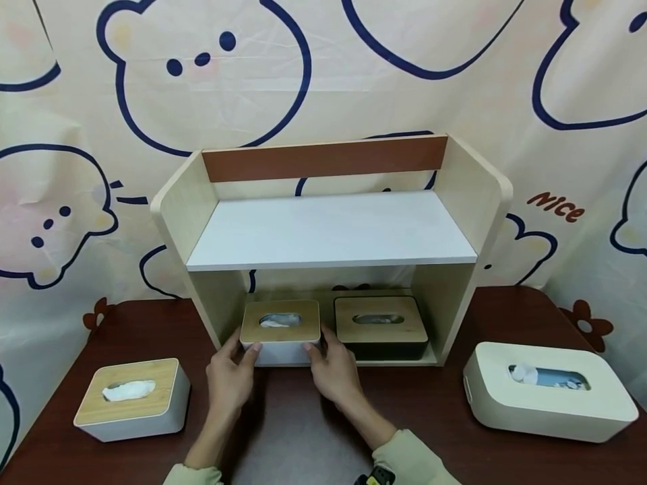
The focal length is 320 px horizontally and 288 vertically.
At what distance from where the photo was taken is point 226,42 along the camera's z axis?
0.411 metres

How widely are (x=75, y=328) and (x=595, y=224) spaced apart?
1023mm

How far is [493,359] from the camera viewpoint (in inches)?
20.08

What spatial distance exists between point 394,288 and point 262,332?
1.105 feet

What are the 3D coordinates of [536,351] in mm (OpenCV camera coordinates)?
(321, 185, 518)

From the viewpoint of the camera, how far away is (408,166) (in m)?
0.527

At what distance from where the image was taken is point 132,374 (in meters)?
0.492

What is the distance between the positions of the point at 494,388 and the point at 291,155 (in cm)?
48.7

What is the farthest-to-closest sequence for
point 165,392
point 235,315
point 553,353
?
point 235,315
point 553,353
point 165,392

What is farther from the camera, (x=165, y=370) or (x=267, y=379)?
(x=267, y=379)

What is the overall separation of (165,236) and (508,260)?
0.671 m

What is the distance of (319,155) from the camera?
514 mm

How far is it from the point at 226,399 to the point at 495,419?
38.3cm

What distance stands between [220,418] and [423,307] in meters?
0.430

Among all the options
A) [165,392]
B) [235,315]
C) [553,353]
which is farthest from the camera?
[235,315]

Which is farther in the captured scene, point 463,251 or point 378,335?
point 378,335

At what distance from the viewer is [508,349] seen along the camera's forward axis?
1.714 feet

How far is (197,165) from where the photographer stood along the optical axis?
479 mm

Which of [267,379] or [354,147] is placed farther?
[267,379]

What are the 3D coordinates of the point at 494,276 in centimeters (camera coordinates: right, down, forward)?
(37.2, 8.2, 74.0)

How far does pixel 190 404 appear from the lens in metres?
0.538

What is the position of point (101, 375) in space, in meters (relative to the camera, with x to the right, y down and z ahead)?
(-0.356, 0.238, 0.487)

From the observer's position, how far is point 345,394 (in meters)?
0.440
